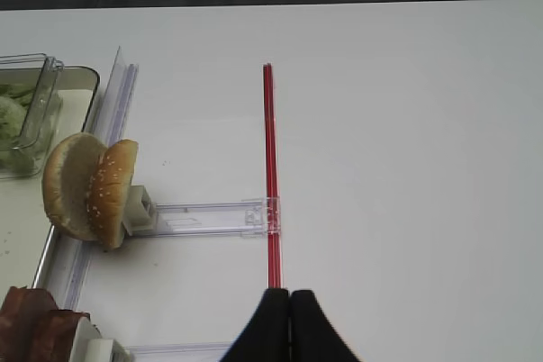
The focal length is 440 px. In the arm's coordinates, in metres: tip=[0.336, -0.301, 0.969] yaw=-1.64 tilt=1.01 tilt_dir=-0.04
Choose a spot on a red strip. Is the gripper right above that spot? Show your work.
Red strip: pixel (271, 163)
Where the gripper would land: below the image
Gap right in the image ≈ -0.028 m
Gap up in the image ≈ 0.254 m
Image right, in the arm's axes = (cos(yaw), sin(yaw)) = (cos(-1.64), sin(-1.64)) = (-0.069, -0.998)
Image up, in the arm's axes = (-sin(yaw), cos(yaw)) = (0.998, -0.069)
Move = gap right * image right + gap up * image up = -0.028 * (-0.069, -0.998) + 0.254 * (0.998, -0.069) = (0.255, 0.010) m
Target = tip + move = (0.336, -0.301) + (0.255, 0.010) = (0.591, -0.291) m
Distance to move = sqrt(0.255^2 + 0.010^2) = 0.255 m
Lined up (within 0.02 m)? 0.255 >= 0.02, so no
